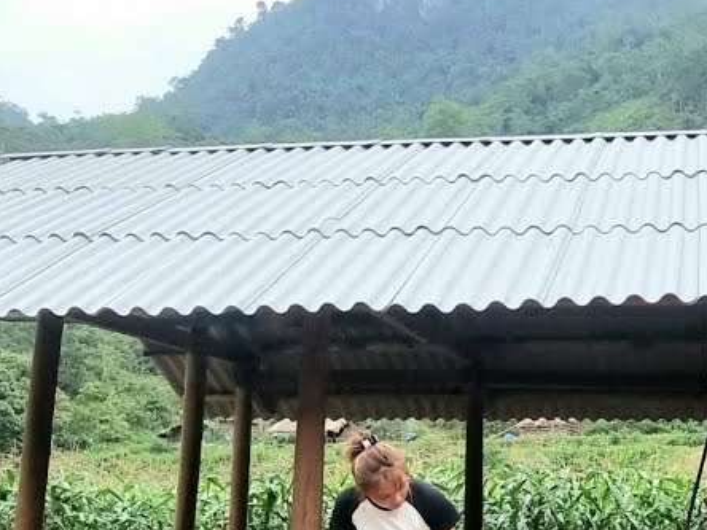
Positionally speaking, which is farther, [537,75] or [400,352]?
[537,75]

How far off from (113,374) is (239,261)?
101ft

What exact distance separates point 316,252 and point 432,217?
0.79 metres

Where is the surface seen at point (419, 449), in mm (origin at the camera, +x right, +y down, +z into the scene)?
(1714, 4727, 27085)

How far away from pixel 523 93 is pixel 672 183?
53.5 meters

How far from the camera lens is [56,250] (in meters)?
6.77

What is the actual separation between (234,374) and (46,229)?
2.72m

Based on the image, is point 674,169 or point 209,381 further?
point 209,381

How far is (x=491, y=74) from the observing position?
76601 mm

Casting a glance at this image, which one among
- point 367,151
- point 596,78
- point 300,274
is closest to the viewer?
point 300,274

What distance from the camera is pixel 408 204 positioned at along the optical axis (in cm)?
694

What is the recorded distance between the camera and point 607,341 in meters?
7.68

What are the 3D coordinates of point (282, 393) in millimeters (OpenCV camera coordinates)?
(-601, 1178, 9878)

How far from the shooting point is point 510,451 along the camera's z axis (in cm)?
2510

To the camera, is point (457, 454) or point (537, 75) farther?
point (537, 75)

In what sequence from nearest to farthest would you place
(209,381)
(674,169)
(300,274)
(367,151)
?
(300,274)
(674,169)
(367,151)
(209,381)

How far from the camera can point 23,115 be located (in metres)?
77.9

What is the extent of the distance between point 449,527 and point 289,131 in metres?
62.1

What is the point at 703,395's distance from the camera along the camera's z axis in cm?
862

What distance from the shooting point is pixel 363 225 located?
660 cm

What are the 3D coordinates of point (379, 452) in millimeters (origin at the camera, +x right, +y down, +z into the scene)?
(91, 608, 3448)

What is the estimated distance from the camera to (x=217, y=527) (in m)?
13.8

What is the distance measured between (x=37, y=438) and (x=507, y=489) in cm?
599
